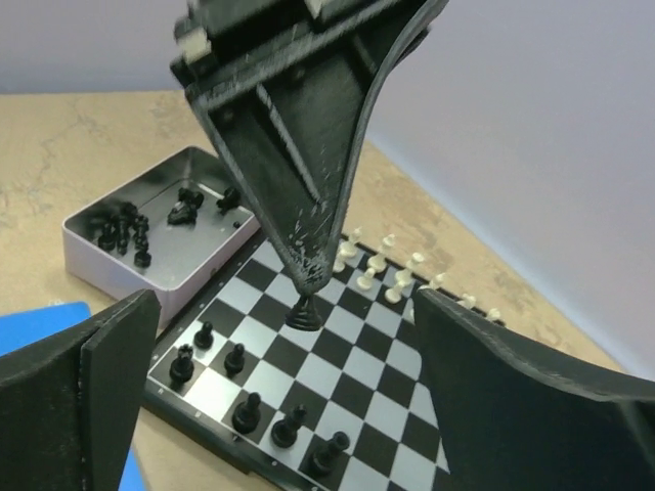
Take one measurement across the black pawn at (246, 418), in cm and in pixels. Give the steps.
Actual span ≈ 2.4 cm
Edge pixels: (246, 400), (246, 434)
Span in pixels = 434 − 400 = 34 px
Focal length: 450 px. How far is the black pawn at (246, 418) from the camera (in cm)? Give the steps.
Depth = focal length × actual span / span in pixels = 450 × 2.4 / 34 = 31.8 cm
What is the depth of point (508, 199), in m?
0.60
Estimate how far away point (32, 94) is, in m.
0.58
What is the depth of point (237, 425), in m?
0.31
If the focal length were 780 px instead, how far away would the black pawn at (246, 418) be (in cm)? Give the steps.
Depth = focal length × actual span / span in pixels = 780 × 2.4 / 34 = 55.1 cm
